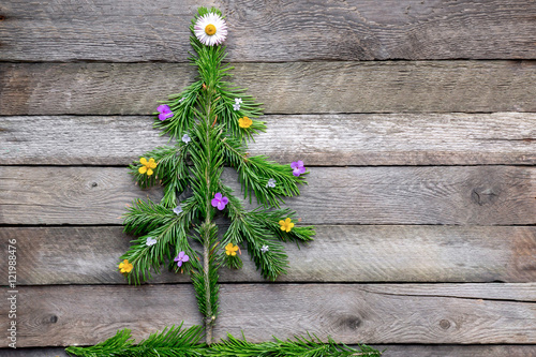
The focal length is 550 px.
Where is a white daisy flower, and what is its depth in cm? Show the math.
Location: (210, 29)
Edges: (197, 19), (224, 40)
Size in the image = sqrt((224 - 197)^2 + (40 - 19)^2) = 34 px
True size ≈ 3.3 cm
Depth = focal length * true size / size in the image = 550 * 3.3 / 34 = 53.4 cm
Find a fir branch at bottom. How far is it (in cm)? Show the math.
Location: (216, 350)
Edges: (68, 347), (383, 352)
Size in the image = sqrt((383 - 68)^2 + (352 - 347)^2) = 315 px
True size ≈ 31.1 cm
Depth = focal length * true size / size in the image = 550 * 31.1 / 315 = 54.3 cm
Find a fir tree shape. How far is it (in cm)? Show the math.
Location: (209, 197)
Edges: (212, 8), (212, 355)
Size in the image = 355 - 8 = 347 px
True size ≈ 34.3 cm
Depth = focal length * true size / size in the image = 550 * 34.3 / 347 = 54.4 cm
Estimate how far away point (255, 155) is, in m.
0.551
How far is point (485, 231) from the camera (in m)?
0.553
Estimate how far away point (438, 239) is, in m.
0.552
